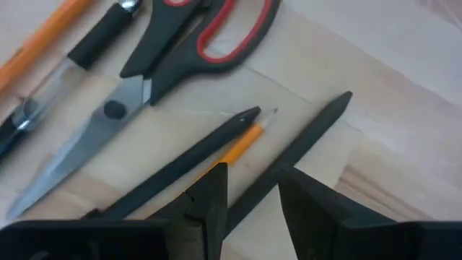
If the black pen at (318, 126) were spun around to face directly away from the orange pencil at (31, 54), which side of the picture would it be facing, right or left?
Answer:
right
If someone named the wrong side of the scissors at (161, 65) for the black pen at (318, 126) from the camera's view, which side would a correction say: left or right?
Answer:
right
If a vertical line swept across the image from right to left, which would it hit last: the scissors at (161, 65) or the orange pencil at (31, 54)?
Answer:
the orange pencil
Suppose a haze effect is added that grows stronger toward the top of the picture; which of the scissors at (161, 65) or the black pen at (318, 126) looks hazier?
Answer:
the scissors
